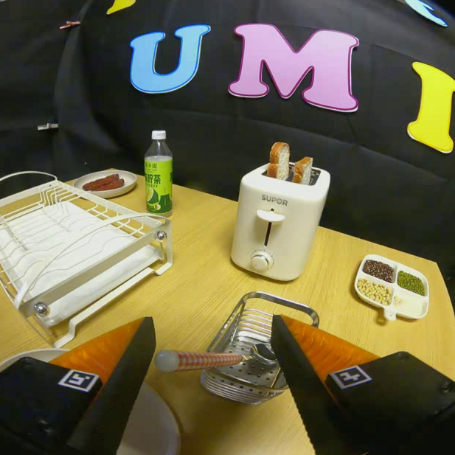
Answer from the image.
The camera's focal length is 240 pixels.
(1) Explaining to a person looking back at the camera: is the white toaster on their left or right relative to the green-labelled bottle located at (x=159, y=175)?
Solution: left
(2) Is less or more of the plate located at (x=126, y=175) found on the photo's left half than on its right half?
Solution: more
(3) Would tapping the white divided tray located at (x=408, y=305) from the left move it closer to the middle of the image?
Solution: no
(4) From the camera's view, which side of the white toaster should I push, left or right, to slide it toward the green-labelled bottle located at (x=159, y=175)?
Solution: right
